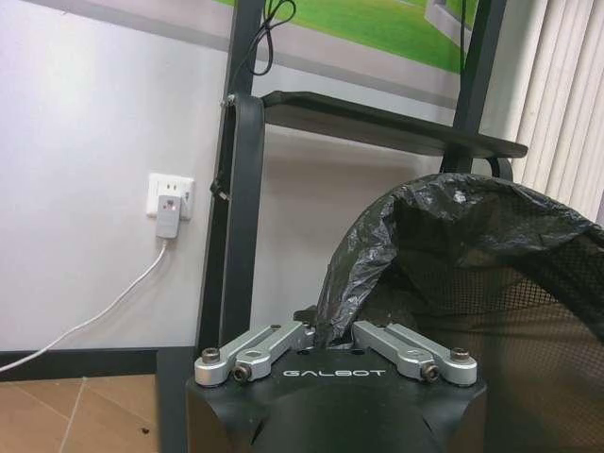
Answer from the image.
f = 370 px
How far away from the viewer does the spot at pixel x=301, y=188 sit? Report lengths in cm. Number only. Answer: 84.0
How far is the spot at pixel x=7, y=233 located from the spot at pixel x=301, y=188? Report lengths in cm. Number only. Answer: 57.1
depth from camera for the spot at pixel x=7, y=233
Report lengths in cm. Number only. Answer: 66.8
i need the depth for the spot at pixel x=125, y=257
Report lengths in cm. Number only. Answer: 74.6
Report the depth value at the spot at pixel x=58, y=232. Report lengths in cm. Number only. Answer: 69.5
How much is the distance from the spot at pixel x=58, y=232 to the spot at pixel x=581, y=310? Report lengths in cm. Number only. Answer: 79.3
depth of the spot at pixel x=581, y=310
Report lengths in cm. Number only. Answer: 24.9
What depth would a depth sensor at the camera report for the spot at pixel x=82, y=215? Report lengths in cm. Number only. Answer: 70.4
